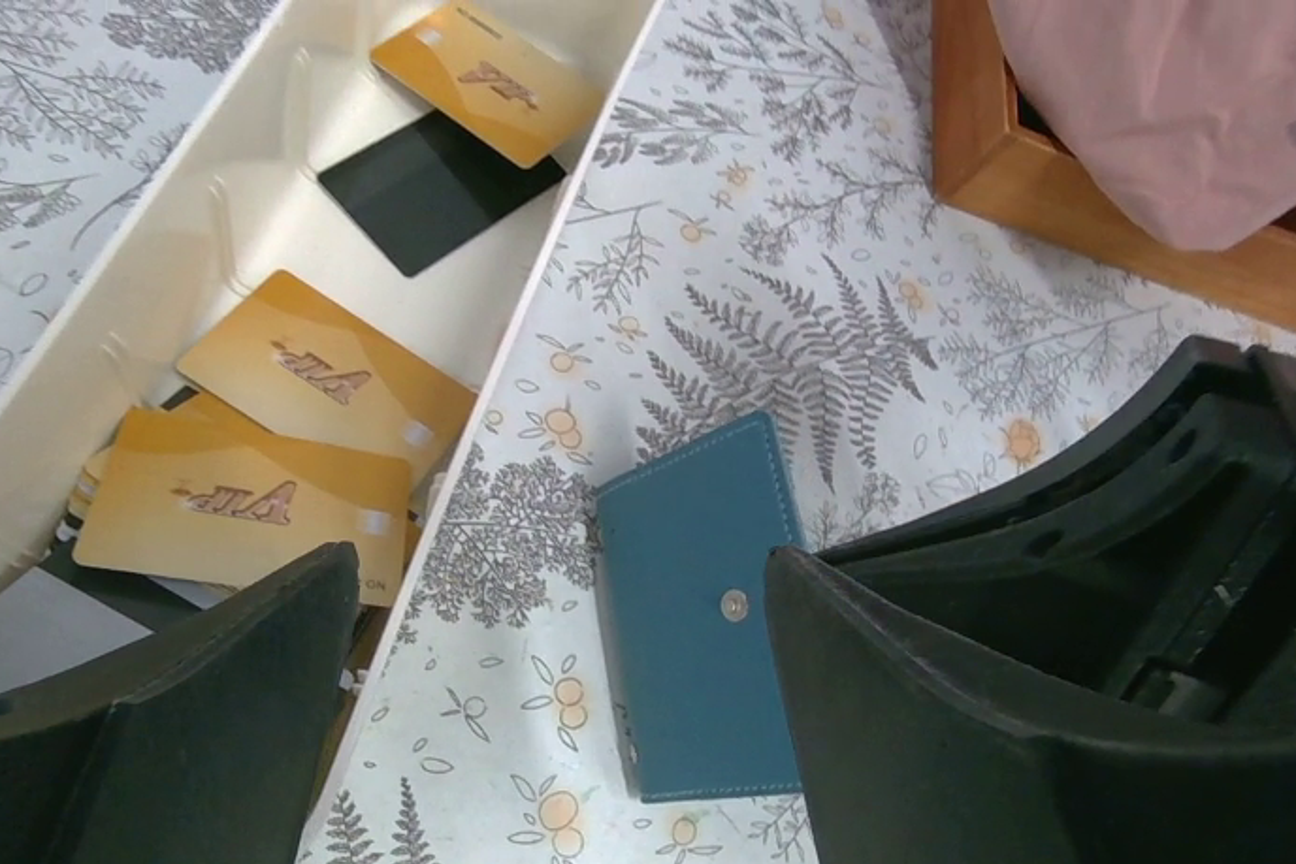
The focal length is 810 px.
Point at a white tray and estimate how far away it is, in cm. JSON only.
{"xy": [234, 217], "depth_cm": 25.2}
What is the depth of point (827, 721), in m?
0.12
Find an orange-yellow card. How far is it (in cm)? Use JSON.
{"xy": [296, 362], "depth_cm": 27.0}
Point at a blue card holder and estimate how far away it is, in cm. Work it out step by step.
Location: (696, 512)
Endpoints: (694, 440), (712, 797)
Apparent size = √((712 - 694)² + (797 - 440)²) = 357 px
Actual size ≈ 10.5 cm
Distance = focal length · actual size / apparent size = 810 · 10.5 / 357 = 23.8 cm
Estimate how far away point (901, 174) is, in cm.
39.0
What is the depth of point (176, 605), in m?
0.22
